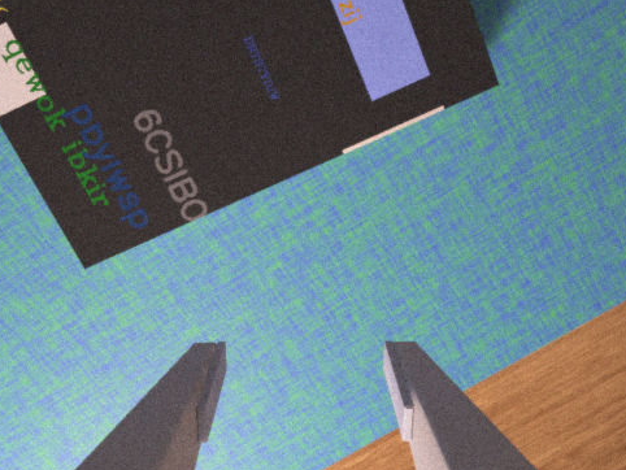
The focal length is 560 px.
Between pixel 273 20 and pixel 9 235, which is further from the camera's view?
pixel 9 235

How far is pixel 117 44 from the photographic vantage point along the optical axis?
21.8cm

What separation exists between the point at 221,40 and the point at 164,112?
0.037m

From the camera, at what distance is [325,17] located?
218 millimetres

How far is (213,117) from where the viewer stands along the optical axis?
227 millimetres

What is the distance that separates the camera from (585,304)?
11.40 inches

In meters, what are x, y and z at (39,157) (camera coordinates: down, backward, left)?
(-0.032, -0.229, 0.113)

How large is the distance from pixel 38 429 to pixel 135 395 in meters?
0.057

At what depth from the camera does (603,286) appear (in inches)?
11.30

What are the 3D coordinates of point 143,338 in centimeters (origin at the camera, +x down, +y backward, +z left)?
(5.3, -28.7, 8.7)

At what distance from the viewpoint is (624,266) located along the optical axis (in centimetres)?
28.4

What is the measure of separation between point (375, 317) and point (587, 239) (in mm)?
113

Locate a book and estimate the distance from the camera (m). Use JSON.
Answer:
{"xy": [201, 52], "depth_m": 0.220}

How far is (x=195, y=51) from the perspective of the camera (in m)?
0.220

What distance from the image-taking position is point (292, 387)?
0.977ft

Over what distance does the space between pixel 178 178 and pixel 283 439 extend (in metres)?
0.159
